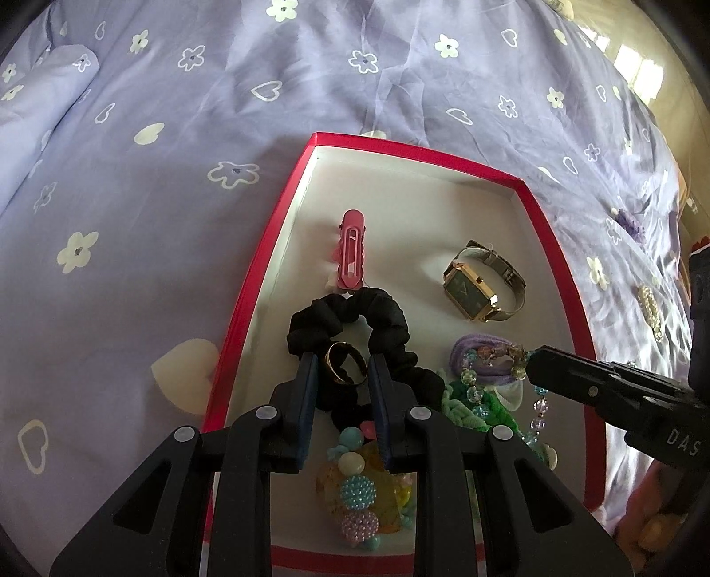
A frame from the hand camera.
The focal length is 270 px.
I want to know how far the surface at (543, 377) is from the camera.
Options: 2.6 cm | 5.1 cm | 10.0 cm
10.0 cm
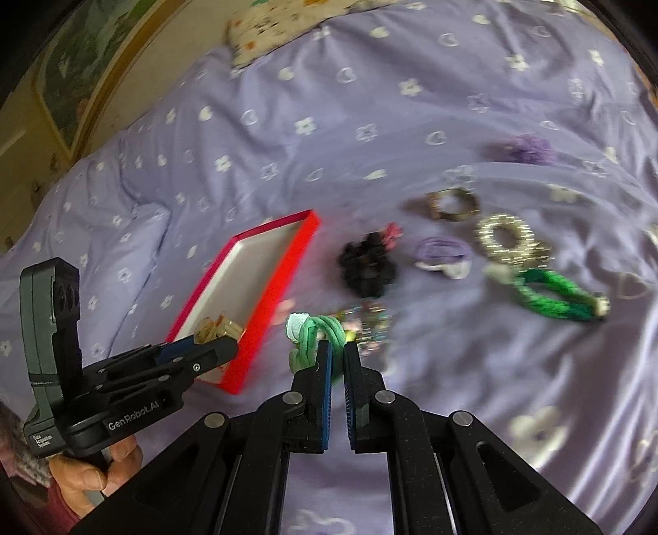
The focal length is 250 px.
I want to know how far the surface at (133, 208) is from the camera.
Options: 112.4 cm | 73.6 cm
73.6 cm
